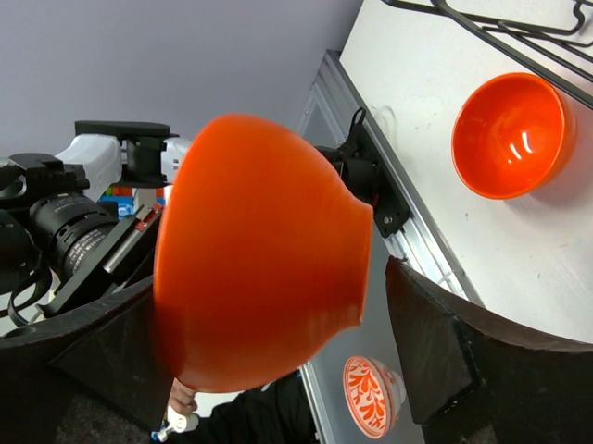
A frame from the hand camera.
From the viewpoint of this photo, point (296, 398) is 947 mm away.
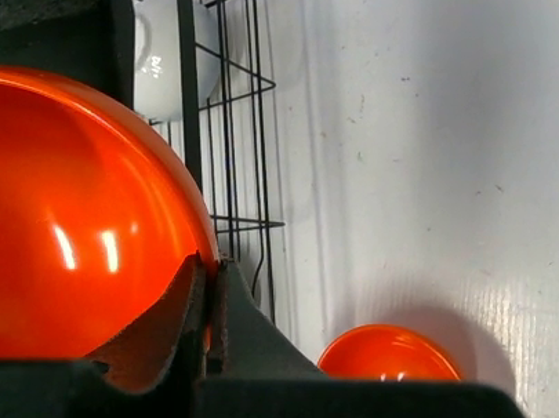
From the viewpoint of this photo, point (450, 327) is 395 mm away.
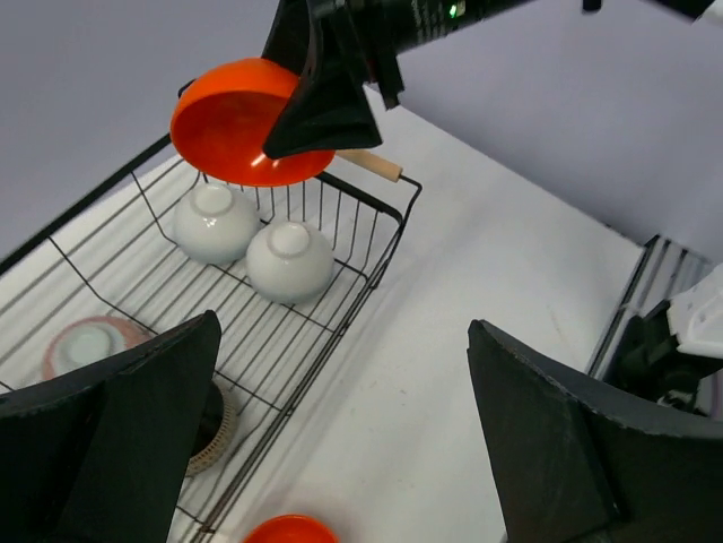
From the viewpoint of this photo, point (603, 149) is 716 mm away.
